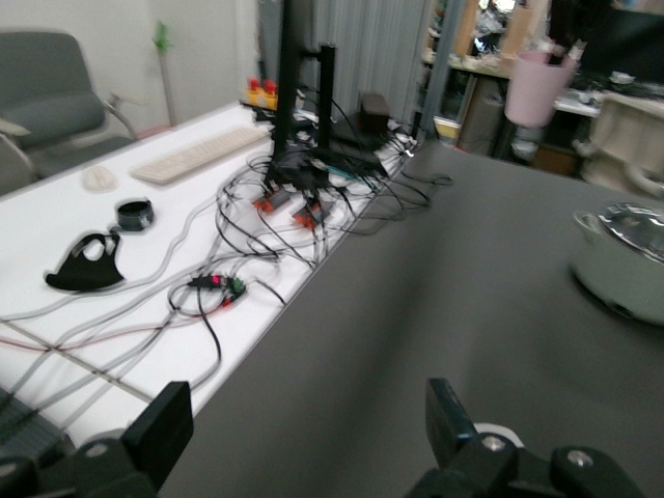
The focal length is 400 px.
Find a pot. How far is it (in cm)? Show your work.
Pixel: (621, 259)
Edges: (617, 203), (617, 311)
Apparent span = 311 - 203 = 108 px
True span ≈ 21.2 cm
Depth = focal length × true span / apparent span = 400 × 21.2 / 108 = 78.5 cm
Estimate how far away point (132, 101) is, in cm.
192.8
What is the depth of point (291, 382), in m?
0.576
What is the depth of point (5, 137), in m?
1.535
